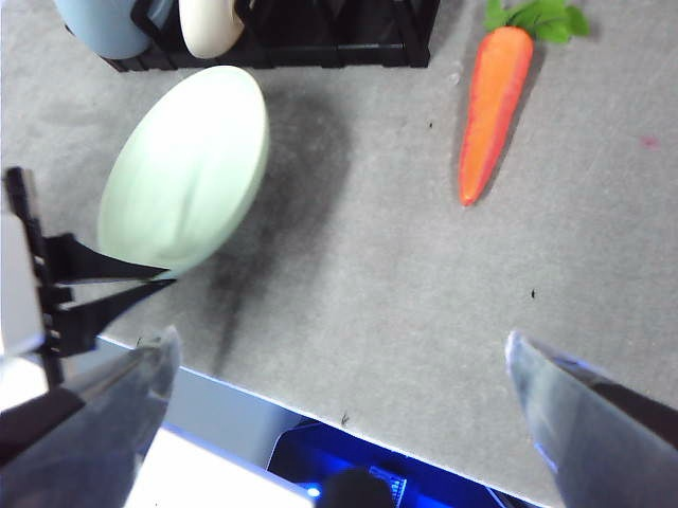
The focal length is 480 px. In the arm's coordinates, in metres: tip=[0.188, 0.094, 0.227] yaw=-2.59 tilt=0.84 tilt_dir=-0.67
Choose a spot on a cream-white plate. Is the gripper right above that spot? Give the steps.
Cream-white plate: pixel (208, 21)
Spot straight below the gripper: (458, 411)
Error right in the image ~ -0.168 m
Error up in the image ~ 0.305 m
Image right, in the arm's axes = (cos(yaw), sin(yaw)) = (cos(-2.59), sin(-2.59)) = (-0.852, -0.524)
Image up, in the arm's axes = (-sin(yaw), cos(yaw)) = (0.524, -0.852)
Move = error right * image right + error up * image up = -0.168 * (-0.852, -0.524) + 0.305 * (0.524, -0.852) = (0.303, -0.172) m
Target = tip + move = (0.188, 0.094) + (0.303, -0.172) = (0.491, -0.078) m
Length of the move = sqrt(0.303**2 + (-0.172)**2) = 0.348 m
Lined up (within 0.02 m)? 0.348 >= 0.02, so no
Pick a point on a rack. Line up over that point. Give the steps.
Rack: pixel (317, 32)
Spot straight below the gripper: (458, 411)
Error right in the image ~ -0.103 m
Error up in the image ~ 0.348 m
Image right, in the arm's axes = (cos(yaw), sin(yaw)) = (cos(-2.59), sin(-2.59)) = (-0.852, -0.524)
Image up, in the arm's axes = (-sin(yaw), cos(yaw)) = (0.524, -0.852)
Move = error right * image right + error up * image up = -0.103 * (-0.852, -0.524) + 0.348 * (0.524, -0.852) = (0.270, -0.243) m
Target = tip + move = (0.188, 0.094) + (0.270, -0.243) = (0.458, -0.149) m
Length of the move = sqrt(0.270**2 + (-0.243)**2) = 0.363 m
Already lined up (within 0.02 m)? 0.363 >= 0.02, so no
